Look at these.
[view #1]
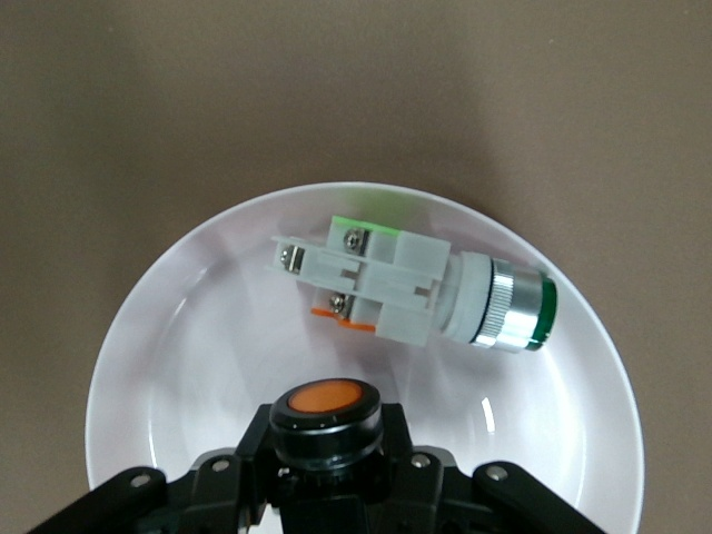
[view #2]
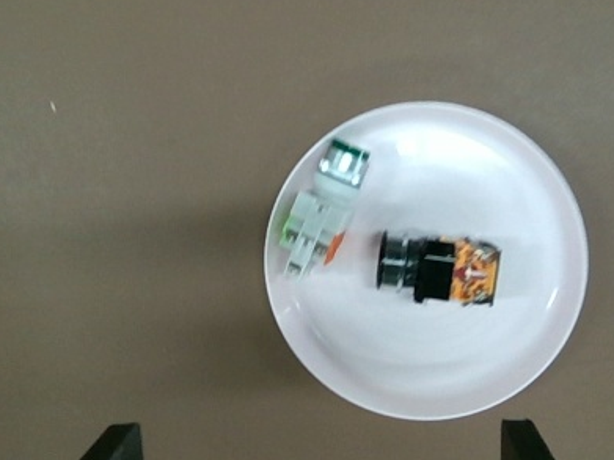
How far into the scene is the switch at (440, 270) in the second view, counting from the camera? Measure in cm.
Around 32.9cm.
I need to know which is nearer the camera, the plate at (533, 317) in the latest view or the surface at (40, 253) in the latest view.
The plate at (533, 317) in the latest view.
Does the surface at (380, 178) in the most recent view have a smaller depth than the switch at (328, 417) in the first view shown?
No.
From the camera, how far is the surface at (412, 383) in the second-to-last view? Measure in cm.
Around 15.4cm.
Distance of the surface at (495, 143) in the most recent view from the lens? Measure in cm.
Around 33.5cm.
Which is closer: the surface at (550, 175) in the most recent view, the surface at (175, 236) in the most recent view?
The surface at (550, 175) in the most recent view.
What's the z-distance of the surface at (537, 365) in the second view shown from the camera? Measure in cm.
Around 34.1cm.
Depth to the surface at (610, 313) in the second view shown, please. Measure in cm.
Around 34.2cm.
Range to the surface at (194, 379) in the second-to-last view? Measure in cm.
Around 16.0cm.
